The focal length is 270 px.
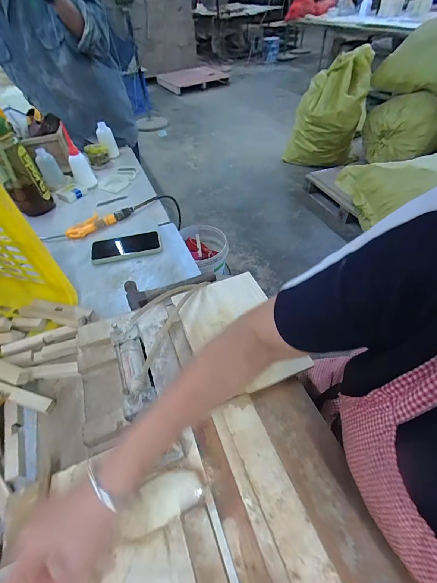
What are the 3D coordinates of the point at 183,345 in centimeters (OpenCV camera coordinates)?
(-6.1, 9.7, 45.2)

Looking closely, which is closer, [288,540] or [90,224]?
[288,540]

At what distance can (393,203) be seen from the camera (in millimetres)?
1316

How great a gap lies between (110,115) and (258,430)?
1295 mm

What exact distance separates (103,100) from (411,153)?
205.2 cm

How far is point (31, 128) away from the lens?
0.889 m

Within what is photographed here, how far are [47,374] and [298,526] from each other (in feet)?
1.367

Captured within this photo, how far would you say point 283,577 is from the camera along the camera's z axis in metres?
0.245

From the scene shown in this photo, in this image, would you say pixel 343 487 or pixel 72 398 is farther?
pixel 72 398

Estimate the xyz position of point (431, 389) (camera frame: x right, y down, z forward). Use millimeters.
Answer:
(147, 70, 181)

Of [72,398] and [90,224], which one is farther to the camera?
[90,224]

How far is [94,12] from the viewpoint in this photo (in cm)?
91.4

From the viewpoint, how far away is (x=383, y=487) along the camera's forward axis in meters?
0.208

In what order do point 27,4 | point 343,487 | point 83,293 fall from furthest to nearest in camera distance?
point 27,4, point 83,293, point 343,487

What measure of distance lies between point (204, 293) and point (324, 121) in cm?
211.2

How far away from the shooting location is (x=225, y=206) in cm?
209.6

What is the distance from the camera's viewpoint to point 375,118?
74.77 inches

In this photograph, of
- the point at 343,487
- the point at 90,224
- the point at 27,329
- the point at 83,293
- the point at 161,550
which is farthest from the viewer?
the point at 90,224

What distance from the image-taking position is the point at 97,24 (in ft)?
3.028

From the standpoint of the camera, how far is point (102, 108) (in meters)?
1.116

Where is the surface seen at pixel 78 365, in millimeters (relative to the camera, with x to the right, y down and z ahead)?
(-226, 122, 417)

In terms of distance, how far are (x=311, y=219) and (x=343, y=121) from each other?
82.3 centimetres

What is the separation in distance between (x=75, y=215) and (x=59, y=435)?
0.651m
